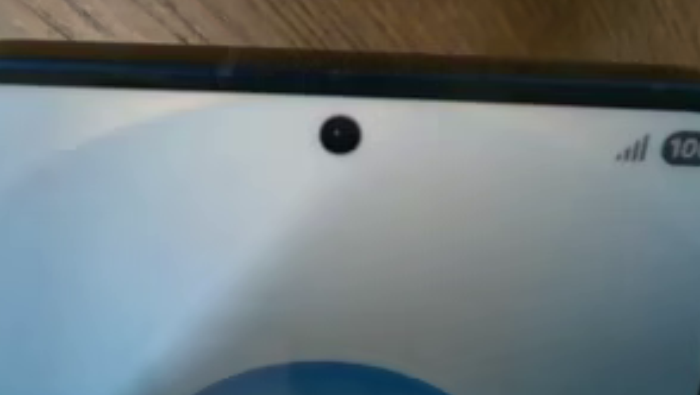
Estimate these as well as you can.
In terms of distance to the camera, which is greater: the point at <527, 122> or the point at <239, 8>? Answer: point at <239, 8>
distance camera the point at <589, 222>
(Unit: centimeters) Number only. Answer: 6.6
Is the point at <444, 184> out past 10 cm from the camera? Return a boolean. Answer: false
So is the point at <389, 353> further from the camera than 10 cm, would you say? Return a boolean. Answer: false
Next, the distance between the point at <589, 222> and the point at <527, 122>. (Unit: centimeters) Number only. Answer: 1.0
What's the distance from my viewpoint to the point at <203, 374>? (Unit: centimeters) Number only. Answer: 7.3
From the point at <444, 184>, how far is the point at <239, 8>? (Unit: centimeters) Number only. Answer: 7.4
